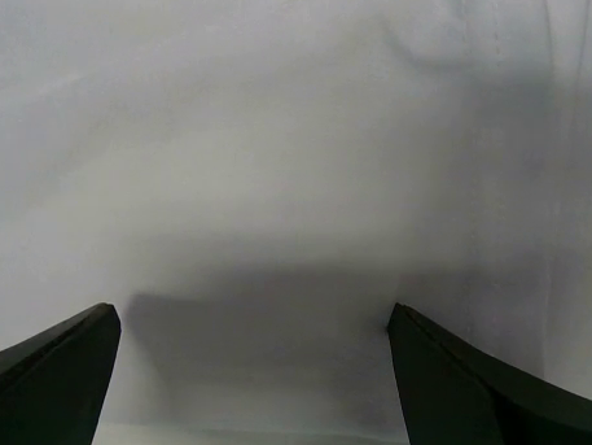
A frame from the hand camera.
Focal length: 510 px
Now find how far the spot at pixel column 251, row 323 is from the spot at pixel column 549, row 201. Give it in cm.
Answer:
Looks like 9.2 cm.
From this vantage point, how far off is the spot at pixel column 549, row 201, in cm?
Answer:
Somewhere near 13.5 cm.
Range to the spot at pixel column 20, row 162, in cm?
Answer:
The depth is 16.6 cm.
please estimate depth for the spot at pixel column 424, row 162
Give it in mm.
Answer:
Around 139 mm.
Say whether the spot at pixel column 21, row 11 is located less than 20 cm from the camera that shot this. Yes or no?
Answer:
Yes.
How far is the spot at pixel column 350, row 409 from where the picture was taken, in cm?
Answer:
The camera is 15.9 cm from the spot at pixel column 350, row 409.
